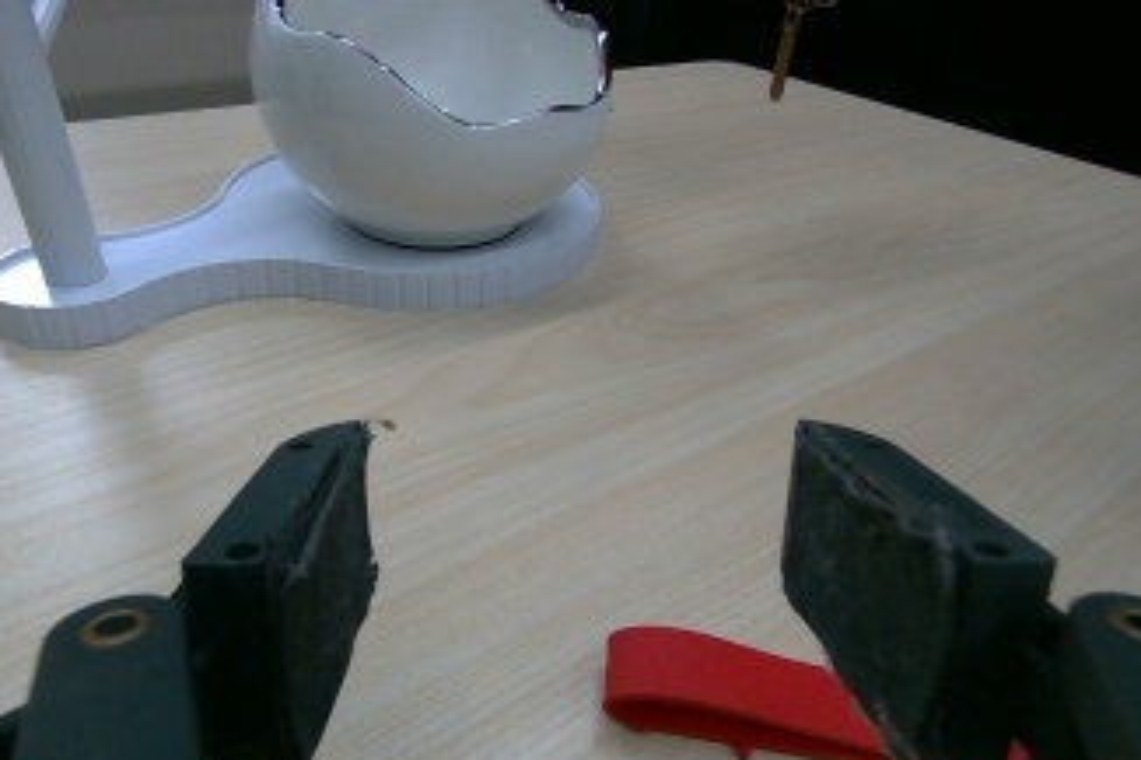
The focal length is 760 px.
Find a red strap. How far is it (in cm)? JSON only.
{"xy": [694, 688], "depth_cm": 14.6}
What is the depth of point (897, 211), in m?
0.413
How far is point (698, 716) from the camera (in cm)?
15.1
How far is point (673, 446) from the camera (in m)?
0.229
